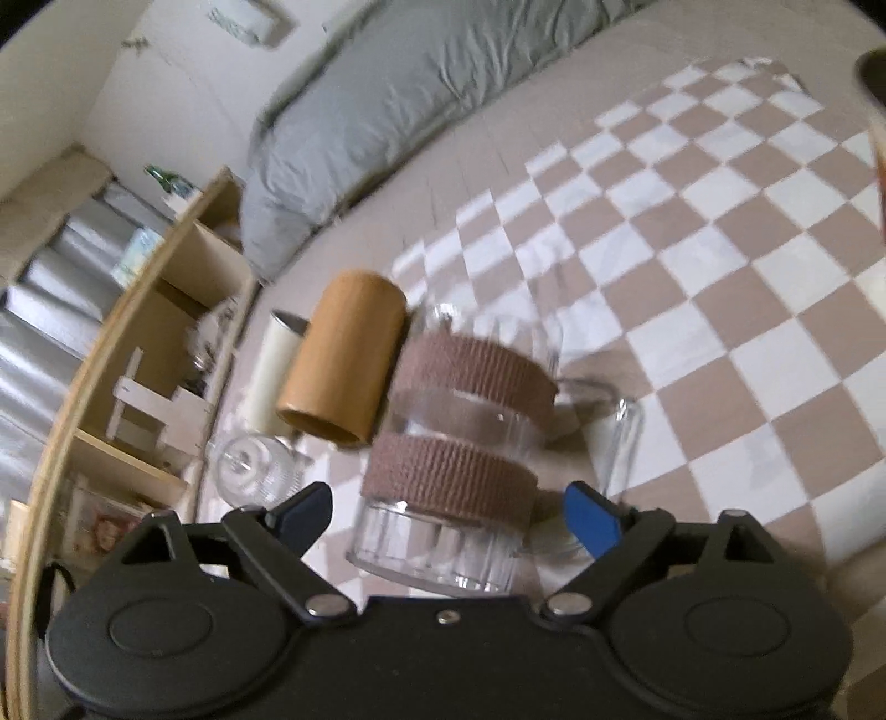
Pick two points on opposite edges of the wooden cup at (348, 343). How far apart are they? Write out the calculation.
True size ≈ 13.4 cm
Endpoints: (318, 436), (372, 274)
Size in pixels = √((372 - 318)² + (436 - 274)²) = 171 px
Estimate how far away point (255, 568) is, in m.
0.065
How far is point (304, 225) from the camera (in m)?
0.906
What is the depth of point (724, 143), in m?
0.192
